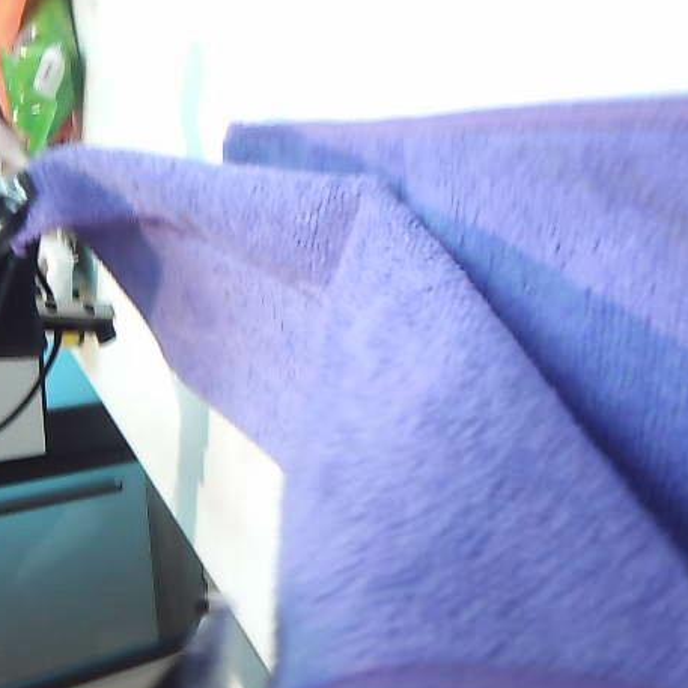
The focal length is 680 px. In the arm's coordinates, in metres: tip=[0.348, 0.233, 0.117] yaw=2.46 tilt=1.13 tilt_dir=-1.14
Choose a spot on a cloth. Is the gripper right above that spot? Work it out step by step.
Cloth: at (539, 432)
Spot straight below the gripper: (489, 560)
Error right in the picture ≈ -0.014 m (measured parallel to the ground, though from here the point appears right of the landing spot)
Error up in the picture ≈ 0.016 m
Picture right, in the arm's axes = (cos(yaw), sin(yaw)) = (cos(2.46), sin(2.46)) = (-0.777, 0.630)
Picture up, in the arm's axes = (-sin(yaw), cos(yaw)) = (-0.630, -0.777)
Move = error right * picture right + error up * picture up = -0.014 * (-0.777, 0.630) + 0.016 * (-0.630, -0.777) = (0.001, -0.021) m
Target = tip + move = (0.348, 0.233) + (0.001, -0.021) = (0.349, 0.212) m
Distance to move = sqrt(0.001^2 + (-0.021)^2) = 0.021 m
Lined up (within 0.02 m)? 0.021 >= 0.02, so no
